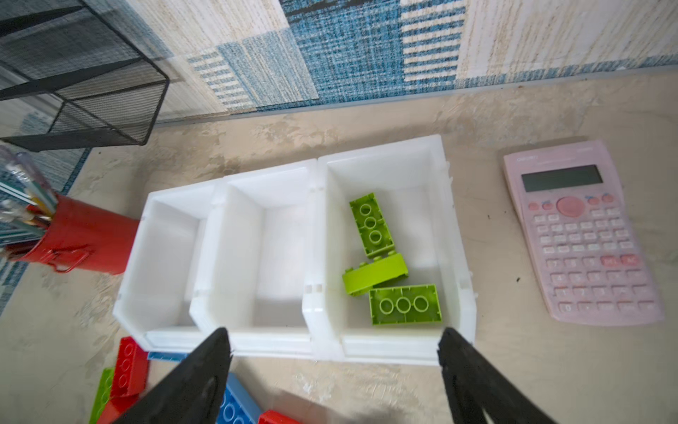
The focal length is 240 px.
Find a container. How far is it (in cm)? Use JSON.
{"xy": [458, 264], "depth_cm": 17.6}
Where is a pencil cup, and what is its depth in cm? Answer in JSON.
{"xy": [85, 239], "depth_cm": 33.3}
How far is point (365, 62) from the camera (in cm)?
33.6
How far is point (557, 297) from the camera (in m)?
0.204
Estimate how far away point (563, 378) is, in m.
0.194
